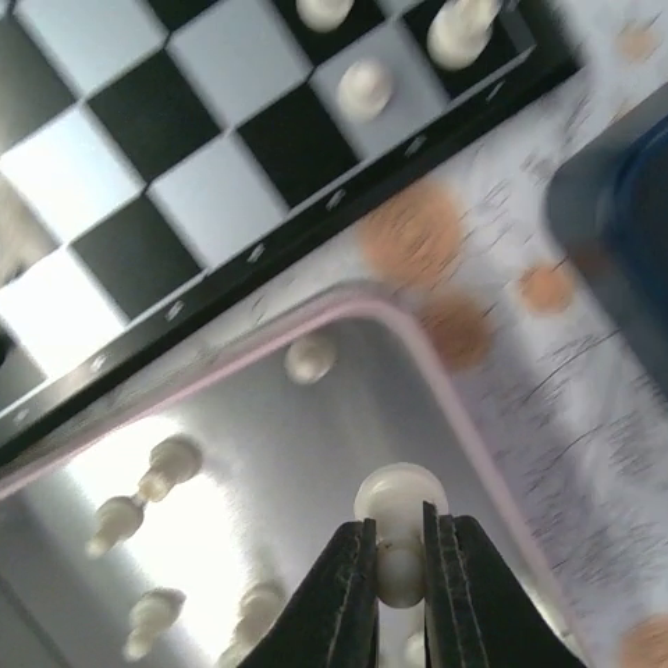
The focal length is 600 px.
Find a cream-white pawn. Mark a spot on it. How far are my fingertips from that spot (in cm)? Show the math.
Where the fingertips would meet: pixel (411, 551), depth ≈ 9.5 cm
Cream-white pawn: pixel (365, 84), depth ≈ 18.8 cm
Forward = object depth − fingertip depth = 18.8 − 9.5 = 9.3 cm
Right of the fingertips ≈ -1.3 cm
Down from the fingertips ≈ -11.4 cm
Distance = √(forward² + right² + down²) = √(9.3² + (-1.3)² + (-11.4)²) = 14.8 cm
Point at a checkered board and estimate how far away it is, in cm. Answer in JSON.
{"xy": [103, 153], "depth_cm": 18.7}
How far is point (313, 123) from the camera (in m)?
0.19
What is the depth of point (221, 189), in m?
0.19
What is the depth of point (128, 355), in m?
0.20
